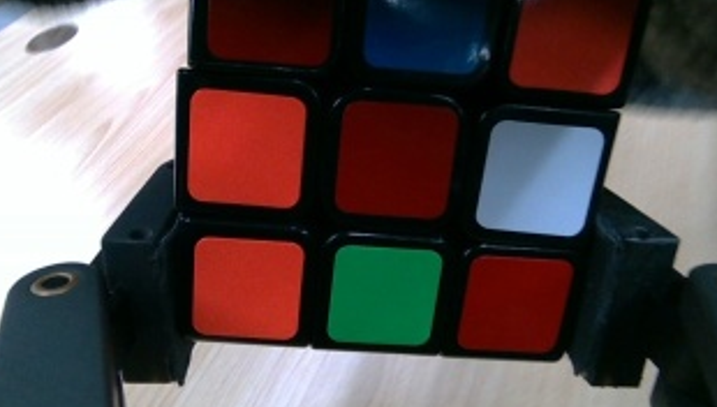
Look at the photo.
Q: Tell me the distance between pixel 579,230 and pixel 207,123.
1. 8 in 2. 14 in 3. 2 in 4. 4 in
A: 3
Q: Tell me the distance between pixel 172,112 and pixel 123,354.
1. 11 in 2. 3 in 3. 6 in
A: 1
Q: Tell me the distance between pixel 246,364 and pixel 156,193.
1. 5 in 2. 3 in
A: 1
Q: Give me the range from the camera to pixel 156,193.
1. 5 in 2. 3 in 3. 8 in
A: 2
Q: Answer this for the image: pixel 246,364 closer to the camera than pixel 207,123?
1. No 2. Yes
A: 1
